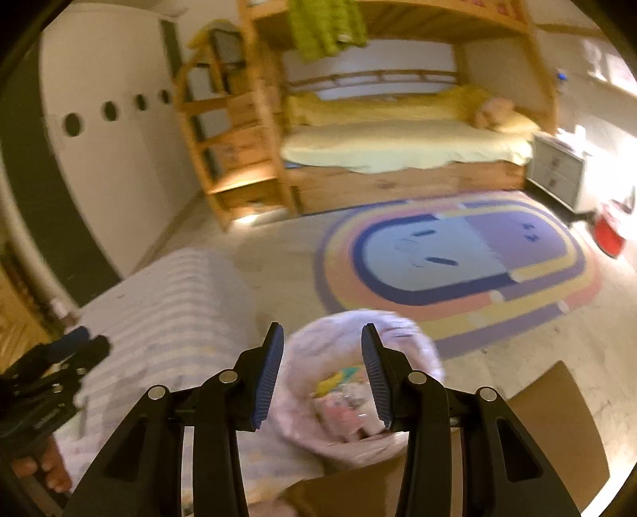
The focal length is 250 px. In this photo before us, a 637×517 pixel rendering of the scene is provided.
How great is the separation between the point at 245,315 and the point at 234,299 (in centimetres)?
5.2

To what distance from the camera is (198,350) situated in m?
0.28

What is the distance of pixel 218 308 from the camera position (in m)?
0.38

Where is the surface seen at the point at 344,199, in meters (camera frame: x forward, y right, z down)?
(1.272, 0.118, -0.380)

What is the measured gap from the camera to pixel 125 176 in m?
1.15

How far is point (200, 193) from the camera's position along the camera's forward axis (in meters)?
2.13

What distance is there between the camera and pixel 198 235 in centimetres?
149.4

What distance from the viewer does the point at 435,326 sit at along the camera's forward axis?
677 mm

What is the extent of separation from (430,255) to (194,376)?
0.91m

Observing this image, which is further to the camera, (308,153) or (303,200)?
(303,200)

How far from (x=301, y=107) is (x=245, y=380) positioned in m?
2.03

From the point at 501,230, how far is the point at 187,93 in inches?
114.95

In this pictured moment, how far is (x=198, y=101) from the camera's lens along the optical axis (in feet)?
3.51

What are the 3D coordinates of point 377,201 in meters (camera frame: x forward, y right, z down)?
(1.279, 0.303, -0.374)

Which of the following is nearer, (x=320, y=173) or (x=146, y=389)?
(x=146, y=389)

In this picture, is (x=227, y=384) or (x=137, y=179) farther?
(x=137, y=179)

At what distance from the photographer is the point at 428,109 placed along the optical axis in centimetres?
169.5

